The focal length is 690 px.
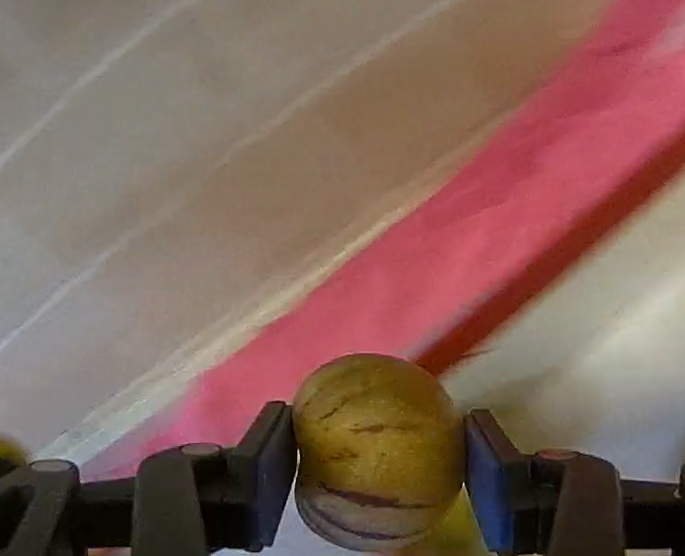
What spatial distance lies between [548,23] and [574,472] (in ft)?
0.952

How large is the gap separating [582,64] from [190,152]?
0.660 ft

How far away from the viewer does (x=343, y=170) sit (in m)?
0.346

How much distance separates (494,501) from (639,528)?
0.023 metres

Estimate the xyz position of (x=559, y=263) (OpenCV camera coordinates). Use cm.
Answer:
(8.0, -0.5, 24.8)

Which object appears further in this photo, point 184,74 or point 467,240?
point 467,240

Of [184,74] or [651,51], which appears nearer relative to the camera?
[184,74]

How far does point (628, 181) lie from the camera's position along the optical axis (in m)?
0.239

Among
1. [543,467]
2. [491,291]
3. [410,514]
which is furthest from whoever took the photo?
[491,291]

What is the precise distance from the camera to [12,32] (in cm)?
25.8

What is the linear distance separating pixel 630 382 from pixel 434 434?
0.553ft

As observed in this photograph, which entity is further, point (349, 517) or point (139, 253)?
point (139, 253)

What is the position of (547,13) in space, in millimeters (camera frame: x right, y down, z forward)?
(102, -133, 320)

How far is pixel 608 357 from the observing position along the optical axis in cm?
27.1

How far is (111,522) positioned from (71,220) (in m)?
0.261

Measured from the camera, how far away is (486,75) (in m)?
0.333

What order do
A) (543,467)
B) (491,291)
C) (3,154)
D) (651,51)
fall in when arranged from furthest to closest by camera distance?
(651,51) → (3,154) → (491,291) → (543,467)

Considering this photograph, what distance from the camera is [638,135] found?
12.11 inches

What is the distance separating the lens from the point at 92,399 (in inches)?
15.51

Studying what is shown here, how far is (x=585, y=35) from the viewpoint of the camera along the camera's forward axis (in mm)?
331

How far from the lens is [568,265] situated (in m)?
0.250

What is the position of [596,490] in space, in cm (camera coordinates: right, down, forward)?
(3.2, 2.8, 8.2)

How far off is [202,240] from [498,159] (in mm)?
154
